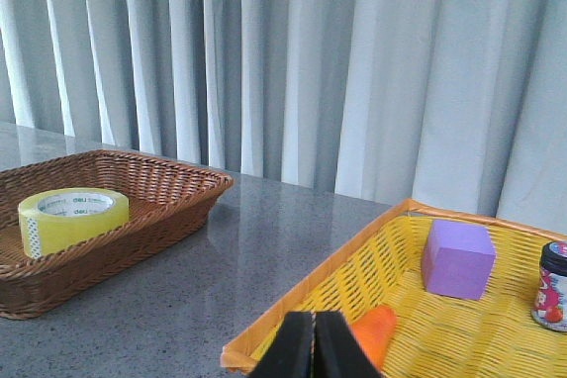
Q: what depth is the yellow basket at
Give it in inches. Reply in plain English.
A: The yellow basket appears at a camera distance of 17.3 in.
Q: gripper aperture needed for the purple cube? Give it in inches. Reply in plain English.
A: The physical width of the purple cube comes out to 3.0 in.
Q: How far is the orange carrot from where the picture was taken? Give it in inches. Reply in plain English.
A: The depth of the orange carrot is 15.5 in.
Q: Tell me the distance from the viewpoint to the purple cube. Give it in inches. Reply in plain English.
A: The camera's distance to the purple cube comes out to 19.5 in.
